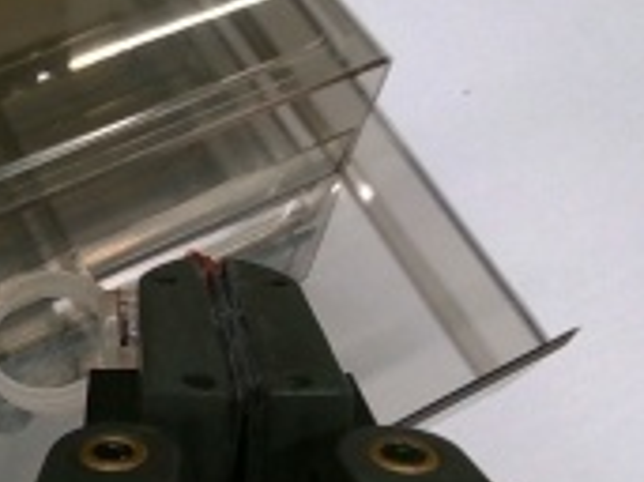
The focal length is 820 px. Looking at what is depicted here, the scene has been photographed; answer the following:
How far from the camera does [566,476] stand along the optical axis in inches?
10.24

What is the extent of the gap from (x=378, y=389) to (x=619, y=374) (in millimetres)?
79

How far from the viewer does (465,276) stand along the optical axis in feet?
0.947

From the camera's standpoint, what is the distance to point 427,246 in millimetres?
292

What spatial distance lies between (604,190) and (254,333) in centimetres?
24.8

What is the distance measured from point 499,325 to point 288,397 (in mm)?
208

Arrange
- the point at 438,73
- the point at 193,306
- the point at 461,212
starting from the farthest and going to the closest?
1. the point at 438,73
2. the point at 461,212
3. the point at 193,306

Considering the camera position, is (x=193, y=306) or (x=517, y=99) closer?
(x=193, y=306)

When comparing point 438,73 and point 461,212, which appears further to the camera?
point 438,73

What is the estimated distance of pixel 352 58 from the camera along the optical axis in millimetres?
192

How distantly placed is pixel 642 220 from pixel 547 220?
3.4 cm

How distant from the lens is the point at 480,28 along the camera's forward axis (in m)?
0.348

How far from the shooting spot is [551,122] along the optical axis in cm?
33.1

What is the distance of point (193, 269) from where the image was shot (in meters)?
0.122

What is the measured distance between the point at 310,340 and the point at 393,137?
223mm

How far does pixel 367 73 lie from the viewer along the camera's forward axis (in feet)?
0.628

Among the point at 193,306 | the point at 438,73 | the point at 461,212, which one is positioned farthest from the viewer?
the point at 438,73

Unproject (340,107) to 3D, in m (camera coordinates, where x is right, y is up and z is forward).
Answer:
(0.003, 0.031, 0.201)

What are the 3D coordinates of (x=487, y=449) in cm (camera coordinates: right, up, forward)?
(4.9, -6.4, 25.9)

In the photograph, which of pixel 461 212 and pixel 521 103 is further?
pixel 521 103

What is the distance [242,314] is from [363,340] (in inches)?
6.65

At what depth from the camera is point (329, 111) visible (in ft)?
0.657

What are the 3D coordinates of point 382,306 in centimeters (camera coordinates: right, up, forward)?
(1.8, -2.2, 27.6)
